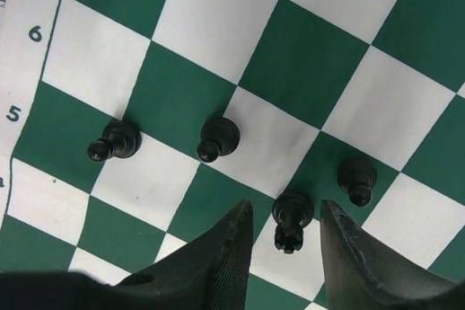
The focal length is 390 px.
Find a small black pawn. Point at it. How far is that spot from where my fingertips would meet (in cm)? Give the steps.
Where the fingertips would meet: pixel (286, 206), depth ~ 14.9 cm
Small black pawn: pixel (357, 175), depth ~ 15.2 cm
Ahead = object depth - fingertip depth = 15.2 - 14.9 = 0.3 cm
Right of the fingertips ~ 2.8 cm
Down from the fingertips ~ -1.1 cm
Distance = sqrt(ahead**2 + right**2 + down**2) = sqrt(0.3**2 + 2.8**2 + (-1.1)**2) = 3.0 cm
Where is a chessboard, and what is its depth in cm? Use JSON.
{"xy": [451, 58], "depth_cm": 14.0}
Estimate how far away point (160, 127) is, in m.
0.161
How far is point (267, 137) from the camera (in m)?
0.158
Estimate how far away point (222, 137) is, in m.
0.150
